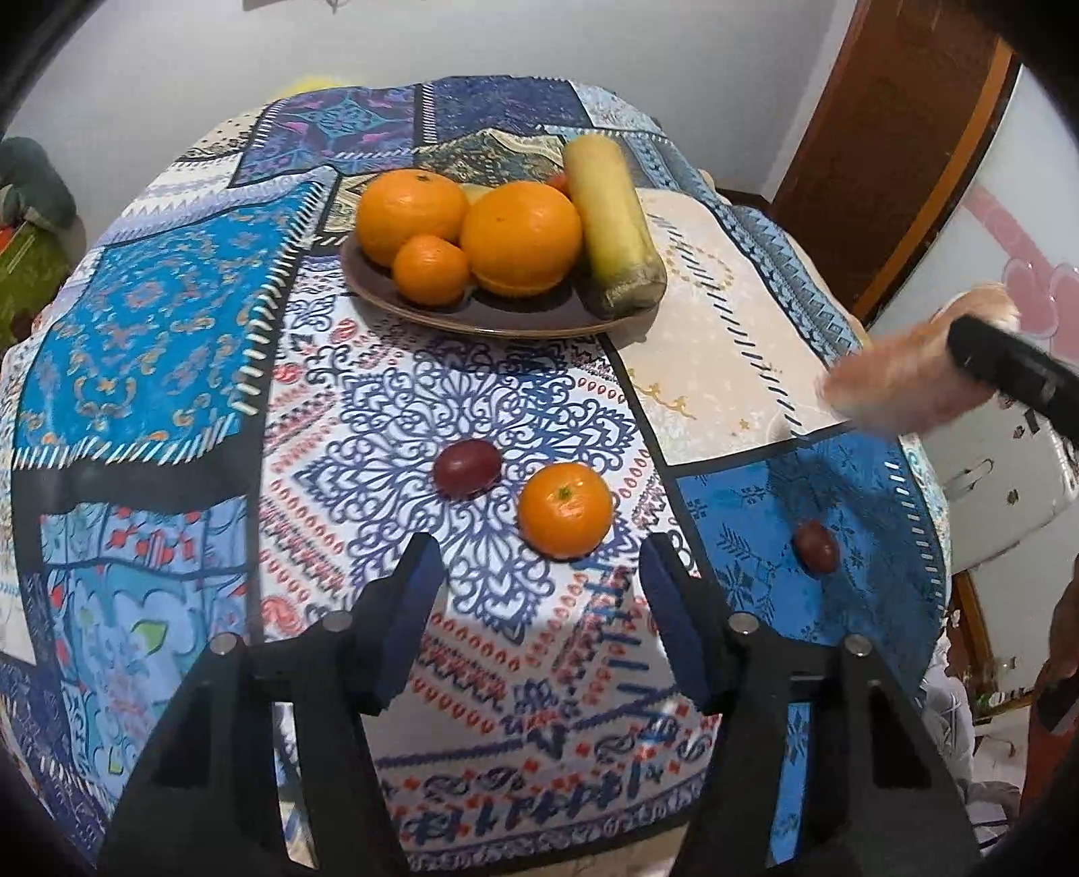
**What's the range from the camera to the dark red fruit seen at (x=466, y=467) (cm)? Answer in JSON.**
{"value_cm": 15.2}

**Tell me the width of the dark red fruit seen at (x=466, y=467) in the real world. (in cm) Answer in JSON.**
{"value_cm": 2.8}

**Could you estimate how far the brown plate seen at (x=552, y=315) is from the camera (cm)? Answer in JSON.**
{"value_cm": 20.5}

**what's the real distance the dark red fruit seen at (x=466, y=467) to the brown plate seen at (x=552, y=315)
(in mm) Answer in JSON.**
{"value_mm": 95}

